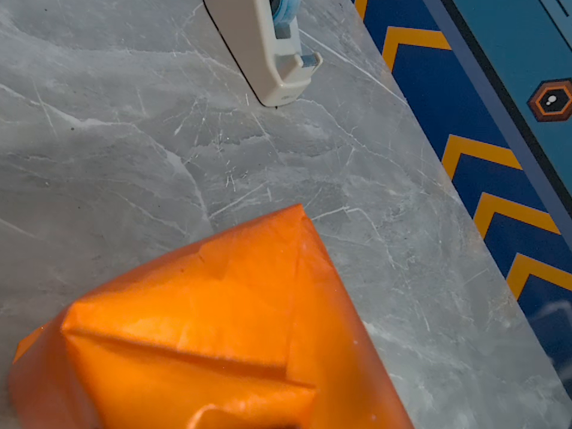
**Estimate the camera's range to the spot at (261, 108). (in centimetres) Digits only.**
35.7

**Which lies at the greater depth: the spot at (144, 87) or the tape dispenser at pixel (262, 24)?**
tape dispenser at pixel (262, 24)

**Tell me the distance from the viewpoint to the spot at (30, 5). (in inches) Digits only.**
9.3

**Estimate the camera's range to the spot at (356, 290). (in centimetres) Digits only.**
35.1

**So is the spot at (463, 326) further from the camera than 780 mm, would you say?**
Nope

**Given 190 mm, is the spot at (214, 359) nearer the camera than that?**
Yep

